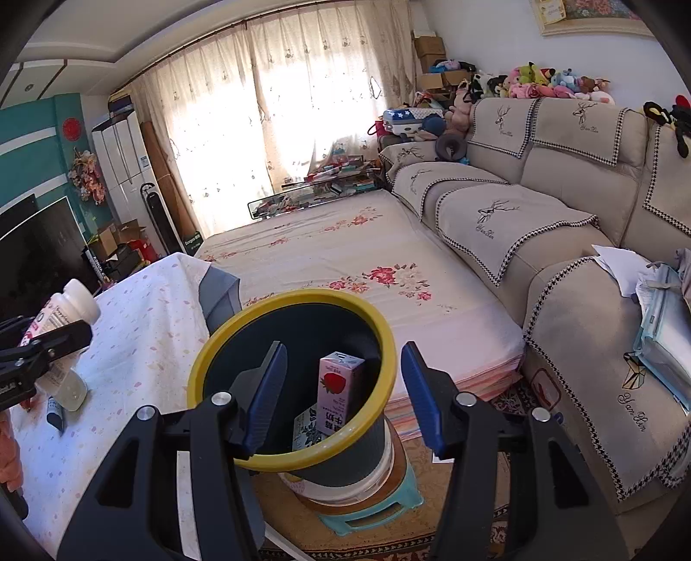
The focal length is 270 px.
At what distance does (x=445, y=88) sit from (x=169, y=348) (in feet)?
8.233

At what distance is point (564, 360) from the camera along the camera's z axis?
46.6cm

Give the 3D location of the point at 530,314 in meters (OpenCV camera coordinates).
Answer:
(0.533, 0.092, 0.614)

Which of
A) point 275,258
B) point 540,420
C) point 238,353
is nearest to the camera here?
point 540,420

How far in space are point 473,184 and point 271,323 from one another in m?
1.287

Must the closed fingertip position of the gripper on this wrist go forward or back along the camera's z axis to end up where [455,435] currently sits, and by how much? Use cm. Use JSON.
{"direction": "back", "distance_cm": 6.7}

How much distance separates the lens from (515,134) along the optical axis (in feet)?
3.735

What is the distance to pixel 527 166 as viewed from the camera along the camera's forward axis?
1.081m

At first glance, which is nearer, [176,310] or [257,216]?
[176,310]

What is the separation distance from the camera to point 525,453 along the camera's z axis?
1.99 inches

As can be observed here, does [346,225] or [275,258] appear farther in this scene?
[346,225]

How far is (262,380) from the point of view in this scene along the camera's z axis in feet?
0.291

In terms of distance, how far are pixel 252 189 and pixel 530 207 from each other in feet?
8.239

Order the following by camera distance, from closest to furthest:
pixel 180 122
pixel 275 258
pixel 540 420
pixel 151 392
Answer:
1. pixel 540 420
2. pixel 151 392
3. pixel 275 258
4. pixel 180 122

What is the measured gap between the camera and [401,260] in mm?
1267

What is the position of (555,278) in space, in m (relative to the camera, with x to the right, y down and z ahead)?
(0.563, -0.012, 0.537)

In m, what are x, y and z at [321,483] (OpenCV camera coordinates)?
(-0.033, 0.310, 0.322)

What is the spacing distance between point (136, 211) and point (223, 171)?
3.284 ft

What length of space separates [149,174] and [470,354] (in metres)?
2.854

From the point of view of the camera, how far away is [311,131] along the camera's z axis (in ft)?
7.665

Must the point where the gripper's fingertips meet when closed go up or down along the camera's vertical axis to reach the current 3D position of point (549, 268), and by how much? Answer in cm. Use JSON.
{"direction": "up", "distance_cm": 7.8}

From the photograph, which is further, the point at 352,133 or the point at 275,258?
the point at 352,133

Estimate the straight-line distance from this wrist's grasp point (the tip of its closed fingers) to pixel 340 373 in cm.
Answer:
20.3

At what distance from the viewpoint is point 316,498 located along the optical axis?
1.060 ft

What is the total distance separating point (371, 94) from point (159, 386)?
2.825 meters

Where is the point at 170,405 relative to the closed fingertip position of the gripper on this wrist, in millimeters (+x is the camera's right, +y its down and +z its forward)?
(-178, 90, 79)

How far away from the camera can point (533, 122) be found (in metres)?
0.978
